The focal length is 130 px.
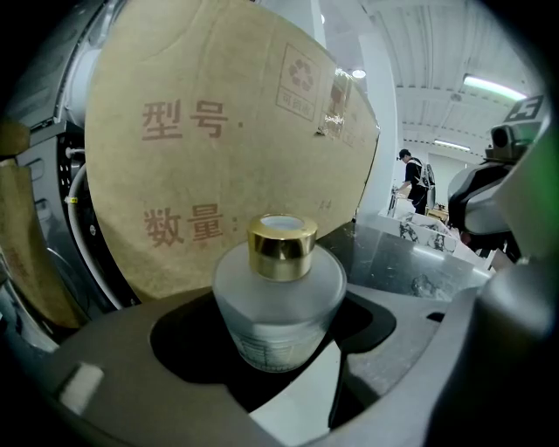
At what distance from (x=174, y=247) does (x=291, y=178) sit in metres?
0.133

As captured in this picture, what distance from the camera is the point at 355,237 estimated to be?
0.859 ft

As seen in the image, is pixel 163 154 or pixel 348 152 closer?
pixel 163 154

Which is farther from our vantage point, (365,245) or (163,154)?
(365,245)

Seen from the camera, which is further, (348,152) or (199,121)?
(348,152)

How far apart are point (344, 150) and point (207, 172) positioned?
201 millimetres

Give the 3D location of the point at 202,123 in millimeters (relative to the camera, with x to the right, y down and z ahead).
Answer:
(-54, -68, 71)

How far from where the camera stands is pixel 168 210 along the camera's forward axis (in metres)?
0.082

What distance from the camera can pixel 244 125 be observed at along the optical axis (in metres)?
0.088

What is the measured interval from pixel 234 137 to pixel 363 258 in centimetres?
24.5

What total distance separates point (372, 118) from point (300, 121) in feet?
0.859

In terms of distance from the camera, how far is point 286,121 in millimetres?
106

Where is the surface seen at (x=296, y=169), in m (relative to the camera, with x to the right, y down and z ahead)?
(0.018, -0.057, 0.140)

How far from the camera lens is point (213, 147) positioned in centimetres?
8.4

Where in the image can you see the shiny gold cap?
[281, 255]

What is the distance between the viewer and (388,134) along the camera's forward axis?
0.799 m

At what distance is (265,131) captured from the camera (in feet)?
0.327

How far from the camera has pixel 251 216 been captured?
0.131m
